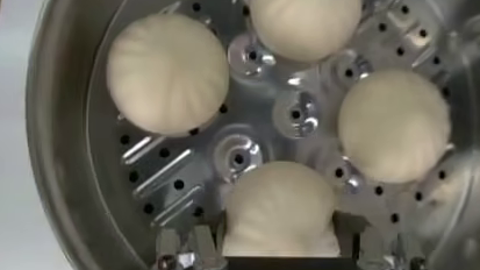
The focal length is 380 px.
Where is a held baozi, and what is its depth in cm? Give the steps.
Pixel: (279, 210)
Endpoints: (226, 209), (334, 209)
Size in the image = 334 − 226 = 108 px
Actual size ≈ 6.5 cm
Depth = focal length × actual size / size in the image = 380 × 6.5 / 108 = 22.9 cm
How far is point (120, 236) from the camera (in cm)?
23.9
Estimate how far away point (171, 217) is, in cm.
24.9
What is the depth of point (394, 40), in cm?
28.3
